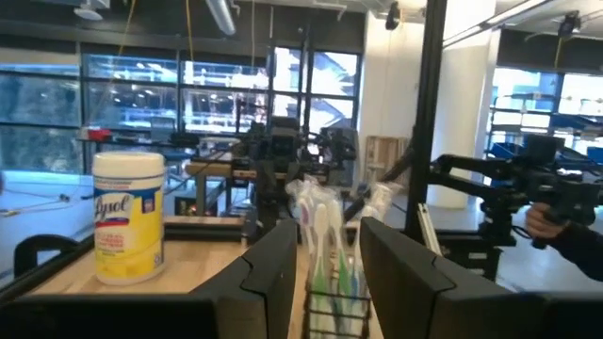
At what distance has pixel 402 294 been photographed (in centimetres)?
7.2

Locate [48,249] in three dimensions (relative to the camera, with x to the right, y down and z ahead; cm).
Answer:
(-47.3, 14.3, 56.0)

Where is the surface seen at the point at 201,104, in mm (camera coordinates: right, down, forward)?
(-1467, -980, 4366)

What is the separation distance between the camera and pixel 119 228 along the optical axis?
0.480m

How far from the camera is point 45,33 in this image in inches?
157.35

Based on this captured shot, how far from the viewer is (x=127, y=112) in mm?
4252

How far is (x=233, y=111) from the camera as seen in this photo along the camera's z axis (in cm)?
442.0

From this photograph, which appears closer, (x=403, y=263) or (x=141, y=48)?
(x=403, y=263)

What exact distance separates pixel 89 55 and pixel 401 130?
15.168ft

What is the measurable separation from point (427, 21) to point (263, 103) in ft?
12.952

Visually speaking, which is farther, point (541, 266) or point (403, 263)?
point (541, 266)

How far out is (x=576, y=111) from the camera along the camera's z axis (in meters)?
4.581

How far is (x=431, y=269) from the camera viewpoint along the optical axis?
67mm

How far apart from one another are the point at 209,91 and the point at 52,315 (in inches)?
184.37

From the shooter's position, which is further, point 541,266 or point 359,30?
point 359,30

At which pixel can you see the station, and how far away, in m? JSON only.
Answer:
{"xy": [329, 277], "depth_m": 0.337}

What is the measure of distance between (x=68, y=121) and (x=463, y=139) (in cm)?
547.9

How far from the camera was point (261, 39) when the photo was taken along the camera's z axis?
172.89 inches
